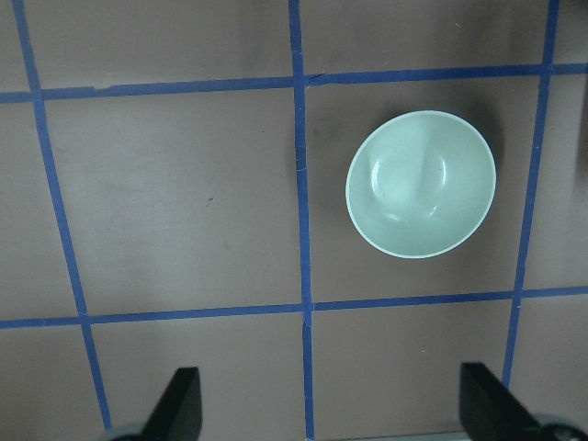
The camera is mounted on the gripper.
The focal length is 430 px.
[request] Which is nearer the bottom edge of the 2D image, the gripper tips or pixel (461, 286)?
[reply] The gripper tips are closer to the bottom edge than pixel (461, 286).
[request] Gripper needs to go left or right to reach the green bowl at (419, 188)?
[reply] In this image, the green bowl at (419, 188) sits on the gripper's right.
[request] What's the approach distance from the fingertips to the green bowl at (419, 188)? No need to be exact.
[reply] Along the tool axis, the green bowl at (419, 188) sits beyond the tool tip by 0.28 m.
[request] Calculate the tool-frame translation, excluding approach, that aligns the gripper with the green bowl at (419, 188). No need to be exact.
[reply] To center the green bowl at (419, 188) on the tool axis, the gripper moves 0.11 m right and 0.06 m up.
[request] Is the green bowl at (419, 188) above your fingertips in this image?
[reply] Yes.
